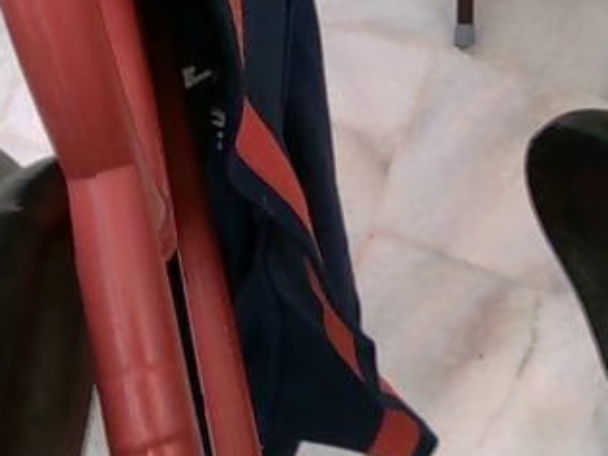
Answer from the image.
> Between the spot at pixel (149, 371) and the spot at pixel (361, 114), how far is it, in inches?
30.5
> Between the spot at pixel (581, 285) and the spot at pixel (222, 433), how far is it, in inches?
2.9
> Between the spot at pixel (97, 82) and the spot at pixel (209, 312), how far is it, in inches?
2.9
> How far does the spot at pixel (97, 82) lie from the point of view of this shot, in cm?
7.2
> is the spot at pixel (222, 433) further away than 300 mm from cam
No
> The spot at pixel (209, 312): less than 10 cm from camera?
No
